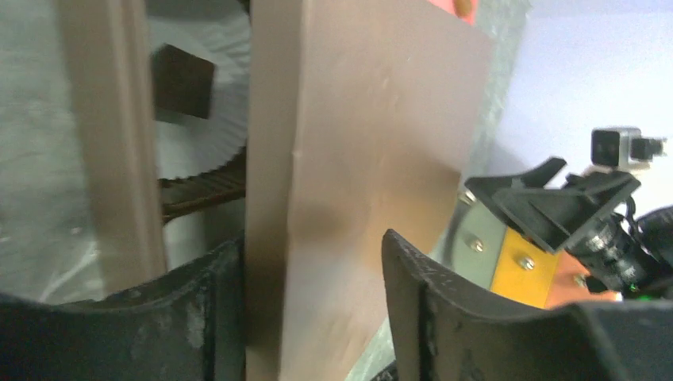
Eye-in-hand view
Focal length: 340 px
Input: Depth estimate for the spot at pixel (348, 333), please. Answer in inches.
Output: About 7 inches
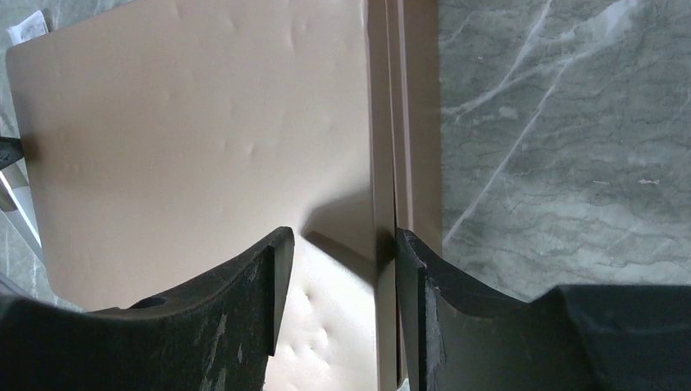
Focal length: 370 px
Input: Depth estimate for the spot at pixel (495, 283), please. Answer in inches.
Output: About 8 inches
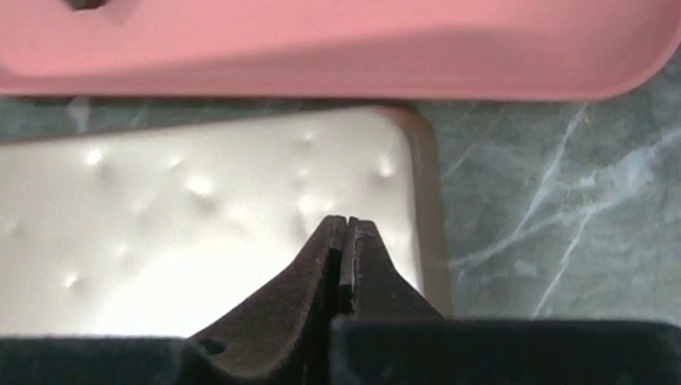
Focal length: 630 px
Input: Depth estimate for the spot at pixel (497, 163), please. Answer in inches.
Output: About 9 inches
